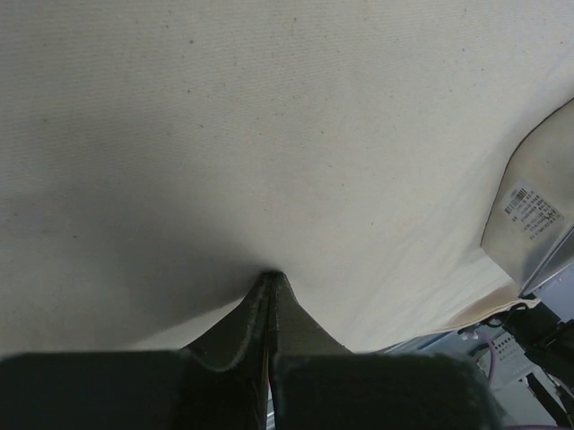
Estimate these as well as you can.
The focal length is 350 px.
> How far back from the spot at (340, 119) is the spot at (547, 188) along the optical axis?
7.4 centimeters
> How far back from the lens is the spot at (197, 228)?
10.7 centimeters
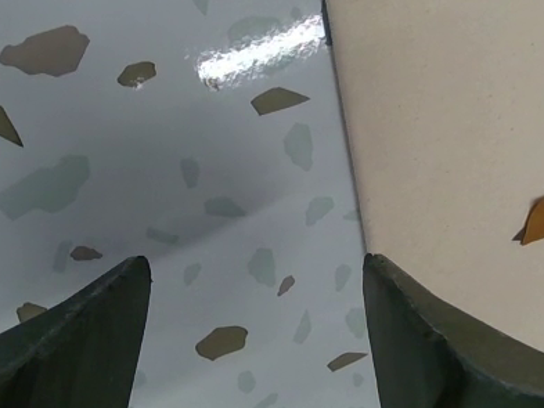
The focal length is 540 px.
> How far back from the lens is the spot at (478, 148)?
19.8 centimeters
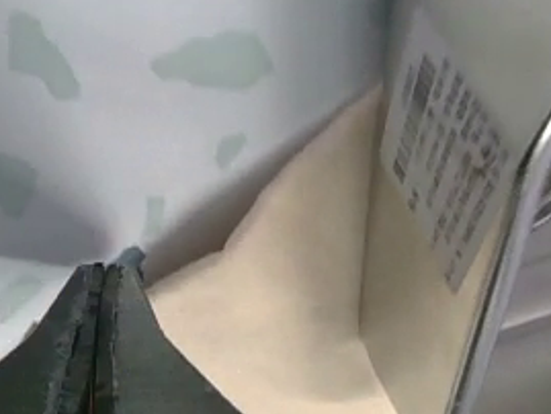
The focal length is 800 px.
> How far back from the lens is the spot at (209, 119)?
13.7 centimeters
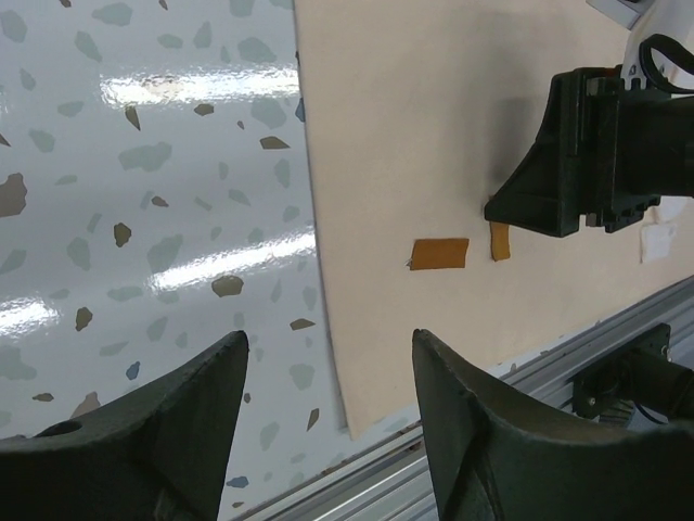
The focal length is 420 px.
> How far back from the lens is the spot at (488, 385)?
9.2 centimeters
